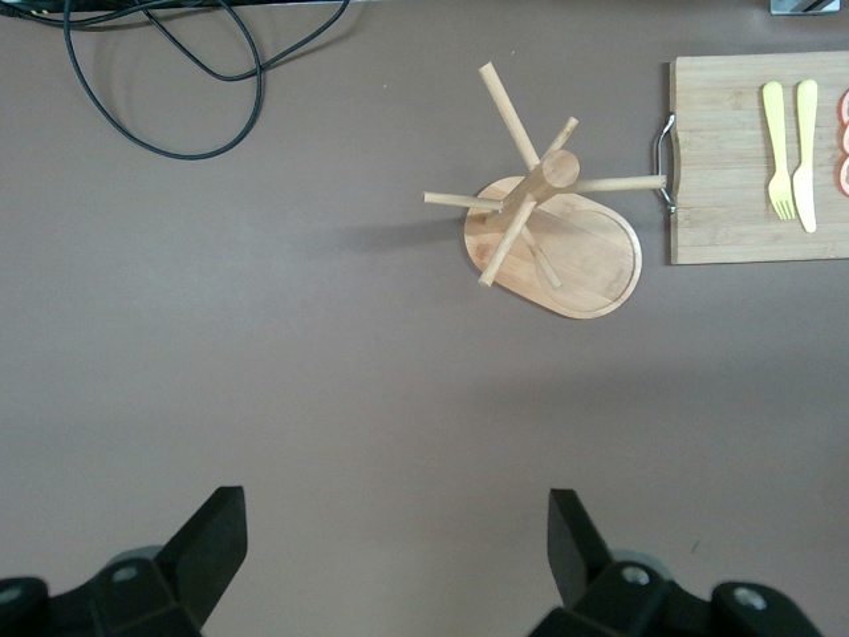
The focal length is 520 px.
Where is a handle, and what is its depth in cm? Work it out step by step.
Position in the image: (774, 93)
Edge pixels: (771, 81), (780, 171)
Apparent span = sqrt((780 - 771)**2 + (171 - 81)**2) = 90 px
True span ~ 10.3 cm
Distance = focal length * true span / apparent span = 520 * 10.3 / 90 = 59.5 cm
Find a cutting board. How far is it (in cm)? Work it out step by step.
Position in the image: (726, 222)
Edge pixels: (759, 55), (760, 261)
Apparent span = sqrt((760 - 759)**2 + (261 - 55)**2) = 206 px
True span ~ 23.8 cm
Distance = focal length * true span / apparent span = 520 * 23.8 / 206 = 60.1 cm
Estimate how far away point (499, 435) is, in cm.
63.5
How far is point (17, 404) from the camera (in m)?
0.619
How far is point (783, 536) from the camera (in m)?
0.652
